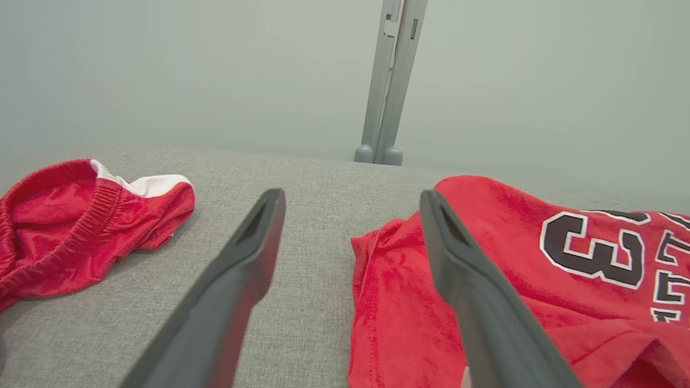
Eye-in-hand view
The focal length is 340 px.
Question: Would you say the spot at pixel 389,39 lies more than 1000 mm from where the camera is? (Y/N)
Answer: N.

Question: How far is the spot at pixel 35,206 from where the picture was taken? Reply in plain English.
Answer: About 217 mm.

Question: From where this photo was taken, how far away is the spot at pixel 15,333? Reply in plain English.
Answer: About 187 mm from the camera.

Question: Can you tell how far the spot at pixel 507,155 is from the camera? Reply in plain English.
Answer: The camera is 769 mm from the spot at pixel 507,155.

